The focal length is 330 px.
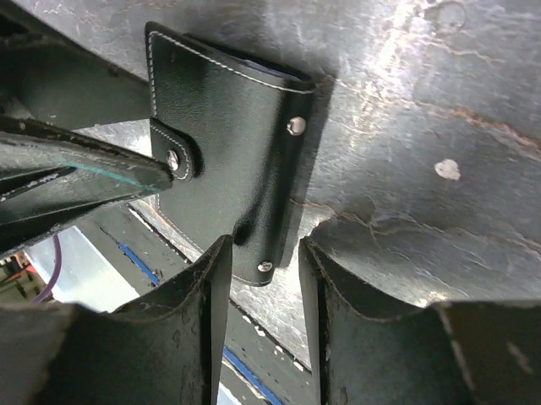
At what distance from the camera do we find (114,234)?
316 mm

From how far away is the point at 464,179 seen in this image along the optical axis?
3.81 inches

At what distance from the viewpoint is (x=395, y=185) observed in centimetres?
11.2

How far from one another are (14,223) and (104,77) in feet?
0.245

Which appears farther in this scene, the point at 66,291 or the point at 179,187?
the point at 66,291

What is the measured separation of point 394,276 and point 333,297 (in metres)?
0.057

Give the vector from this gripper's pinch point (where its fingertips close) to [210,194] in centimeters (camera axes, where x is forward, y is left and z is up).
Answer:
(0.4, 2.5, 2.2)

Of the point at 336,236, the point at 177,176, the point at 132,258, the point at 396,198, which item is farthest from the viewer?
the point at 132,258

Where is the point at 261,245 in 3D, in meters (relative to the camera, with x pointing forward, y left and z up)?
(0.147, 0.003, -0.018)

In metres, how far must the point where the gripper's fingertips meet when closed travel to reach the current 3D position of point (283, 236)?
0.010

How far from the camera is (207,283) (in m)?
0.093

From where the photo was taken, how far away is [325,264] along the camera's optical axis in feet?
0.346

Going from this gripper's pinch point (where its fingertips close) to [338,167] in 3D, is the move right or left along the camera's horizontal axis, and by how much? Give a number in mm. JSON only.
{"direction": "right", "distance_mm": 28}

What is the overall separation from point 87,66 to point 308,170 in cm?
10.9

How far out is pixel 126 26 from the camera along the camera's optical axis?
0.172m

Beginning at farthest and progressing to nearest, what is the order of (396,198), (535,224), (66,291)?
(66,291) → (396,198) → (535,224)

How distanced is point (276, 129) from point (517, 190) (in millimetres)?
73

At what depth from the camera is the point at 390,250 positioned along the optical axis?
12.4cm

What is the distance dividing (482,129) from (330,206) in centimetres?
6.0

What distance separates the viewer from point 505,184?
0.091 m

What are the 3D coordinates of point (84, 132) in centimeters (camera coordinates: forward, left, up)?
(26.1, 14.6, 5.6)

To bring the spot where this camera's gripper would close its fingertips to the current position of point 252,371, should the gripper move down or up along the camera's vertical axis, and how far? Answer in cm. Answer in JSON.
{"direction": "down", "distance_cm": 10.8}

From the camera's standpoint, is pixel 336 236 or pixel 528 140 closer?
pixel 528 140

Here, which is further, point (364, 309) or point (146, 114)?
point (146, 114)

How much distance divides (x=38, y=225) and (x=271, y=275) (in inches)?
4.03

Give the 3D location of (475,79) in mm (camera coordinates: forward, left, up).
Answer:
(85, -54, 32)

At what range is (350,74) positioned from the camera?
0.106m
